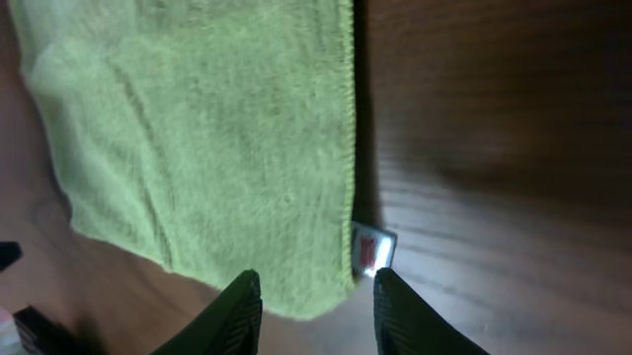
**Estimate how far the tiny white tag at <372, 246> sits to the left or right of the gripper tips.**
right: 2.6 centimeters

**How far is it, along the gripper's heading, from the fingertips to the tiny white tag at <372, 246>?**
4.3 centimeters

